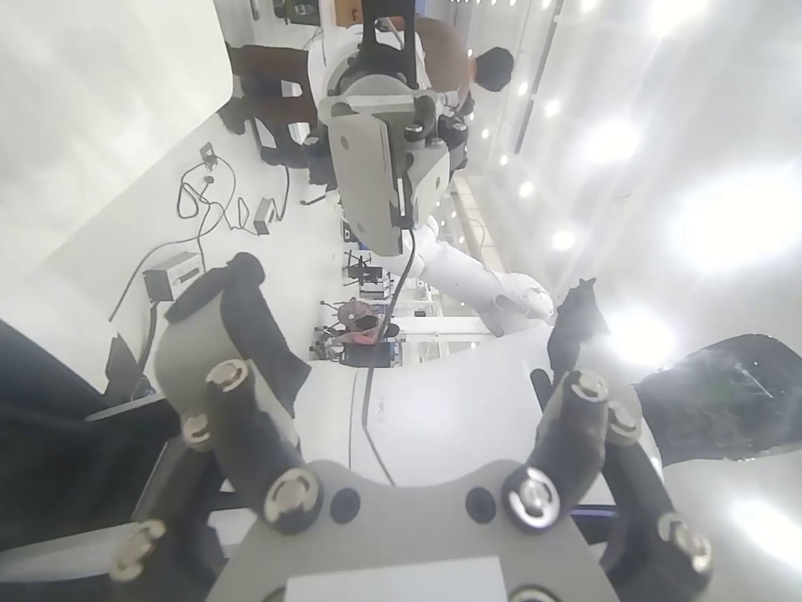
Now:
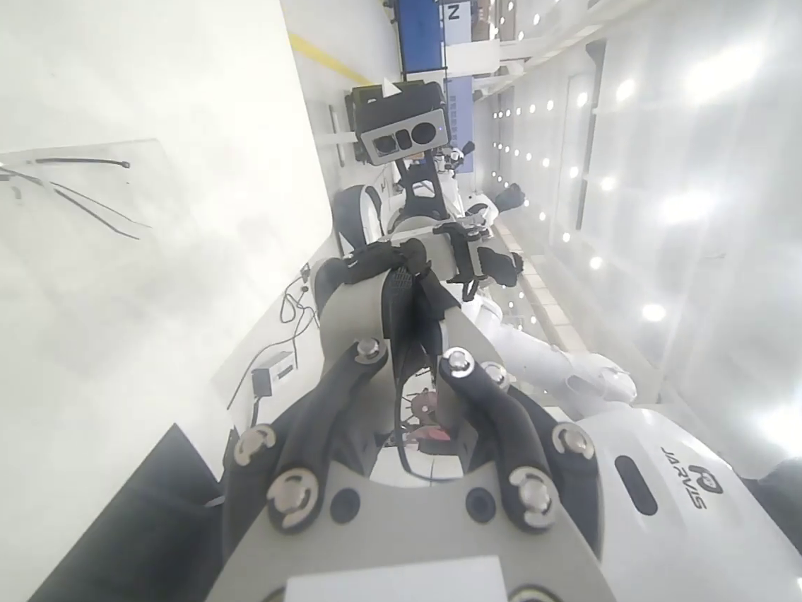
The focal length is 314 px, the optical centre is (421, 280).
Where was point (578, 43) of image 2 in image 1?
out of view
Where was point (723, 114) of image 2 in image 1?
[668, 51]
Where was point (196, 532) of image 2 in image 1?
[76, 447]
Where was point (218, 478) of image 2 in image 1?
[102, 390]
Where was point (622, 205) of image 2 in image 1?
[560, 134]
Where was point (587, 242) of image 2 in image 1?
[522, 167]
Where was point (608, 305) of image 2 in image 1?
[527, 232]
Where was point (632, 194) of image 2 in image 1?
[571, 124]
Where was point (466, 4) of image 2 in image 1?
out of view
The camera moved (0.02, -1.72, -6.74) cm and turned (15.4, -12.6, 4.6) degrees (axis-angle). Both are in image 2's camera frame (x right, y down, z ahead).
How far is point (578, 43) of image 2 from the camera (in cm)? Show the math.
Same point in image 1: out of view, so can't triangulate
Depth ≈ 579.2 cm
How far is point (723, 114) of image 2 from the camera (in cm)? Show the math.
Same point in image 1: (668, 51)
Lens distortion: small
Corrected for the turn = (668, 51) rotated by (-15.4, 12.6, -4.6) degrees = (728, 109)
Disparity in x = 728 − 723 = 5 px, too small to triangulate
Depth ≈ 356.8 cm
